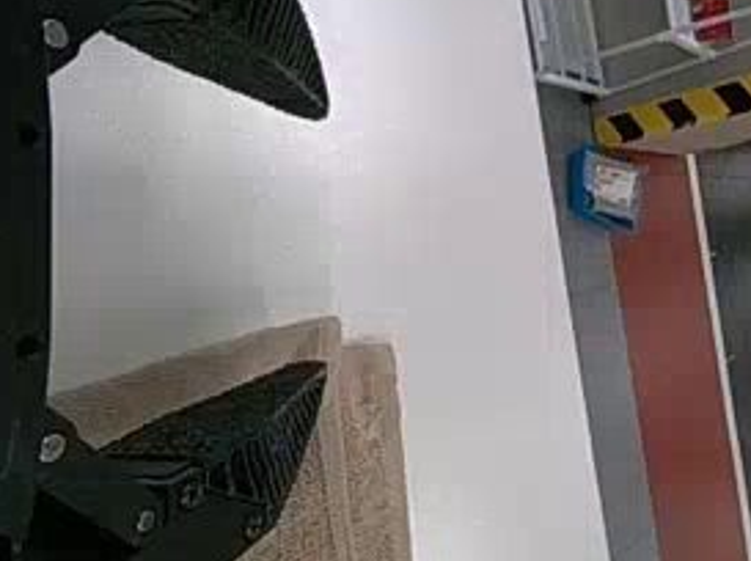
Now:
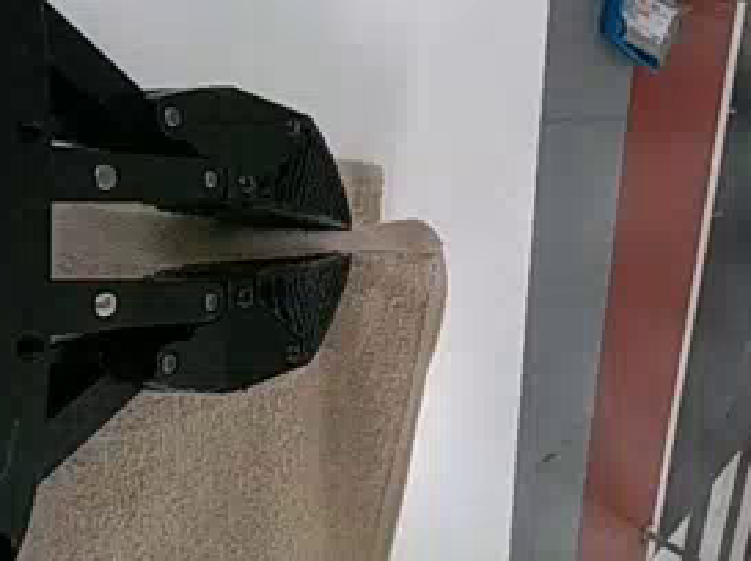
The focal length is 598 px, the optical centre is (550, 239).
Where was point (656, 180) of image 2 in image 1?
[661, 337]
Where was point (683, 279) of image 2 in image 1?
[719, 435]
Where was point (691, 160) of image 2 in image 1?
[690, 310]
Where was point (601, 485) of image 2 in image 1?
out of view
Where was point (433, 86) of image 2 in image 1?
[444, 247]
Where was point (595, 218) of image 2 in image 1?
[613, 391]
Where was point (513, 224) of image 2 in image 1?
[563, 394]
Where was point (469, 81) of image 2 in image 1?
[481, 235]
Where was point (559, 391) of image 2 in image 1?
out of view
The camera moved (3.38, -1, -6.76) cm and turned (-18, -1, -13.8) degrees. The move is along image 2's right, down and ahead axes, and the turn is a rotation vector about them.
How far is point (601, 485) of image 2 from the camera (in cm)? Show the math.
In image 1: out of view, so can't triangulate
Depth by eye ≈ 269.9 cm
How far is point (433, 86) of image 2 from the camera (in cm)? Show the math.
In image 1: (444, 247)
Lens distortion: small
Without the rotation = (444, 247) rotated by (18, 1, 13.8) degrees = (474, 29)
Disparity in y = 29 - 86 = -57 px
Pixels from centre = 29 - 239 = -210 px
Depth = (focal length · move down - pixels from centre · move ahead) / disparity = (598 · (-1) - (-210) · (-6.76)) / (-57) = (-598 - 1419.6) / (-57) = -2017.6 / (-57) = 35.4 cm
